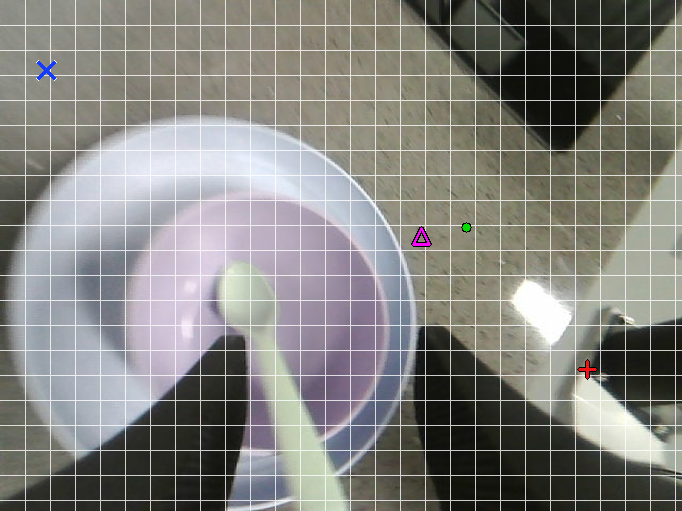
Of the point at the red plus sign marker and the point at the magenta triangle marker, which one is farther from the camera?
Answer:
The point at the red plus sign marker.
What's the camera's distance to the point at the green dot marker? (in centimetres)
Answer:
Depth: 38.4 centimeters.
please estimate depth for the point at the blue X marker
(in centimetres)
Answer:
31.5 centimeters, roughly.
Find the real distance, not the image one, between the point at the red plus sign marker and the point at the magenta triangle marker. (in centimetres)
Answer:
My estimate is 19.1 centimeters.
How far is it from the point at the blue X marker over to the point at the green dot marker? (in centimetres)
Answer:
It comes to 29.1 centimeters.
